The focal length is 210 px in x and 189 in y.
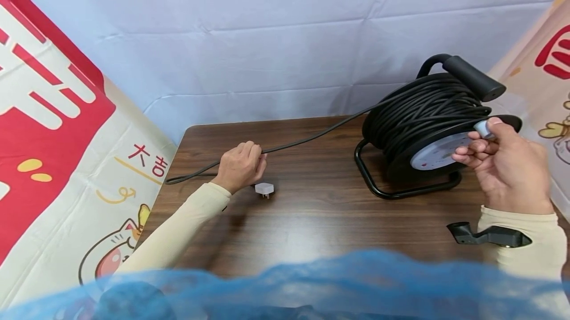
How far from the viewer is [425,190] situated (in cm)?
54.5

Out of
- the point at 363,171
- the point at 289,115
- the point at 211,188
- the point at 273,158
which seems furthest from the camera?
the point at 289,115

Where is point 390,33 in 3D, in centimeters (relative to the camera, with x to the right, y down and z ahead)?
(23.8, -30.2, 45.7)

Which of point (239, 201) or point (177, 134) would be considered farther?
point (177, 134)

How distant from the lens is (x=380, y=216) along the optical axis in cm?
51.8

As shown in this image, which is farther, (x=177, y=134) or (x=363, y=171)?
(x=177, y=134)

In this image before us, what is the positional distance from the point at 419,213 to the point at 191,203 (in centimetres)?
52.1

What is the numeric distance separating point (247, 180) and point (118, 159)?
375 millimetres

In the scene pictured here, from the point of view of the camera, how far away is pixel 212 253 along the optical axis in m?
0.522

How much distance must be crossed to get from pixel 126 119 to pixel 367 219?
2.321 feet

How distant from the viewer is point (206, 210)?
417 mm

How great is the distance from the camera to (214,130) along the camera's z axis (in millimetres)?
809

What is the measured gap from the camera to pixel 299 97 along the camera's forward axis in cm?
67.6

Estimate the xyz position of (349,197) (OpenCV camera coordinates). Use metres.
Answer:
(0.186, 0.112, 0.567)

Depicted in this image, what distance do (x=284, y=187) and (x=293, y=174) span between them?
53 millimetres

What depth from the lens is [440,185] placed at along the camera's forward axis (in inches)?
21.48

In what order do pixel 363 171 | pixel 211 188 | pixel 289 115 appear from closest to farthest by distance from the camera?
pixel 211 188 < pixel 363 171 < pixel 289 115

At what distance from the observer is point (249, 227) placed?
55.7 cm

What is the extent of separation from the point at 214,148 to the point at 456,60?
0.686 meters

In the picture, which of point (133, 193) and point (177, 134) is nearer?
point (133, 193)

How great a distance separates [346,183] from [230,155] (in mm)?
334

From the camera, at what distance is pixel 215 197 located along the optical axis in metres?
0.435

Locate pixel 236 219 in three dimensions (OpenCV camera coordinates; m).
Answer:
(-0.116, 0.179, 0.577)
